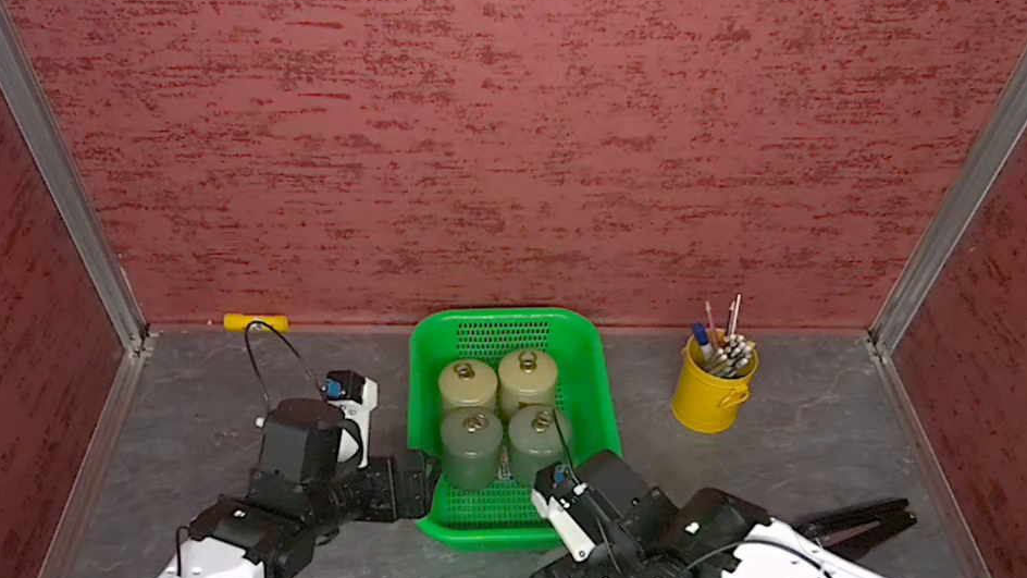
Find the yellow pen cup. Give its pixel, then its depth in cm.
(703, 400), 106.1 cm
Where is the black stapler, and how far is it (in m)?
(876, 520), 0.998 m
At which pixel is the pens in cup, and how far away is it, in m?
(728, 354), 0.976 m
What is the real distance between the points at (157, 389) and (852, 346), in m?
1.060
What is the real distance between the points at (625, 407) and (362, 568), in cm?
45.0
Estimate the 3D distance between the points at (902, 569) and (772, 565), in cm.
58.3
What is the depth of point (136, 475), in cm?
106.4
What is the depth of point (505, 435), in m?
1.001
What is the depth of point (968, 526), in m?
1.074
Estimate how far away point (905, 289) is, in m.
1.177
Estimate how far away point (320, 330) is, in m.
1.252
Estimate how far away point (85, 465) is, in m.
1.136
